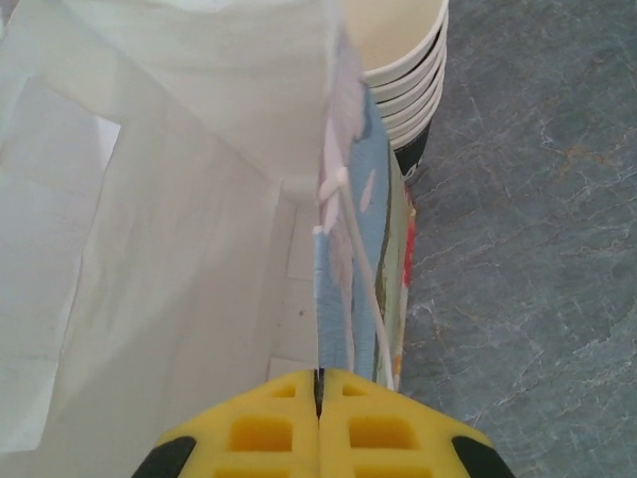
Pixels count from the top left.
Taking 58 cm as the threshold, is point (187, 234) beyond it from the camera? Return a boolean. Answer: false
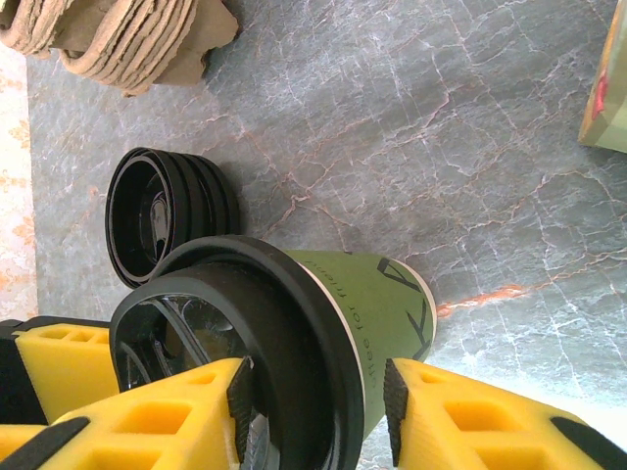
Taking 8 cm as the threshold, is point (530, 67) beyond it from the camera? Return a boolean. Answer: true
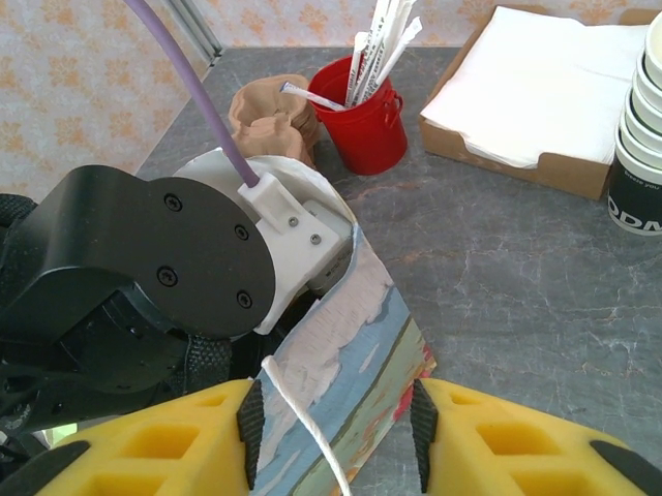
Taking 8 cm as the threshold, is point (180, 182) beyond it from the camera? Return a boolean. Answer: true
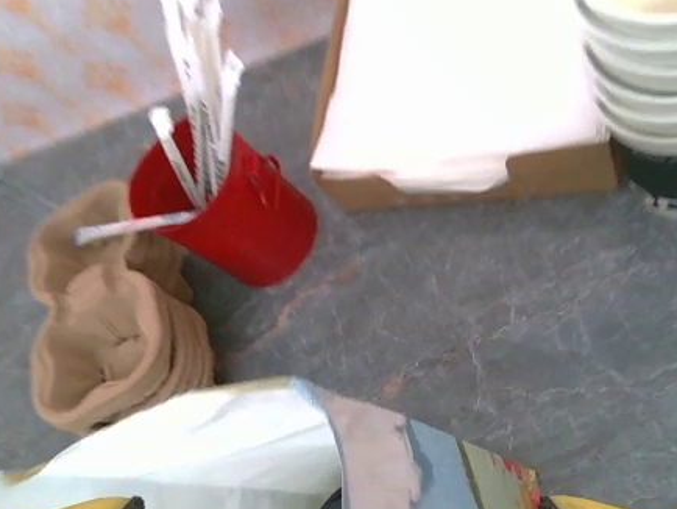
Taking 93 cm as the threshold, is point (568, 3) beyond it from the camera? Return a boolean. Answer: false
